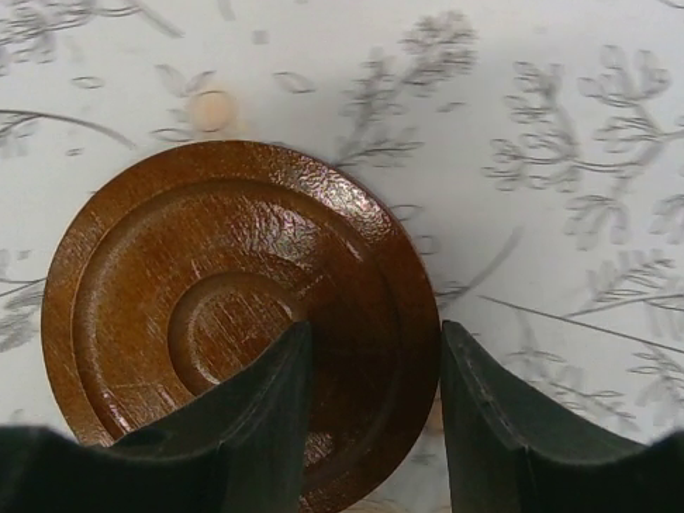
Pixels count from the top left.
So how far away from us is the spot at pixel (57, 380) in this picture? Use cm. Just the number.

15.9

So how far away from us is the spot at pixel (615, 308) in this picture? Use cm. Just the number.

14.9

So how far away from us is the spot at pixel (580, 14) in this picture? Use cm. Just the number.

14.0

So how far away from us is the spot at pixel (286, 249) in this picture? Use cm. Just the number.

14.8

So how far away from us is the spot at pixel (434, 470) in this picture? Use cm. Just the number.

16.2

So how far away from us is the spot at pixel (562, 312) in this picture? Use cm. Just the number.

15.1

